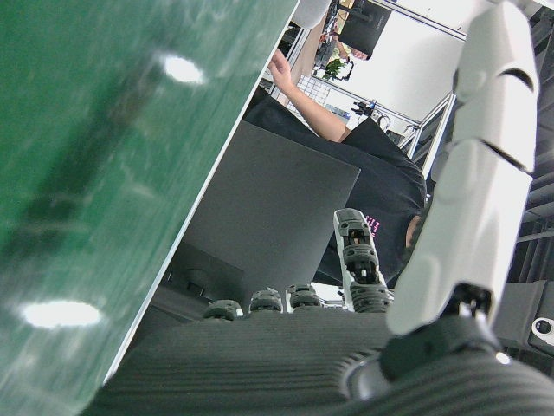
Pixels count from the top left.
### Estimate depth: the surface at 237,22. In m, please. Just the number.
0.186

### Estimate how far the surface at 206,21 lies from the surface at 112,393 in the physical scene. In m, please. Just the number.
0.127

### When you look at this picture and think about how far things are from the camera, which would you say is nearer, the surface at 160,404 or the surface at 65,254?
surface at 160,404

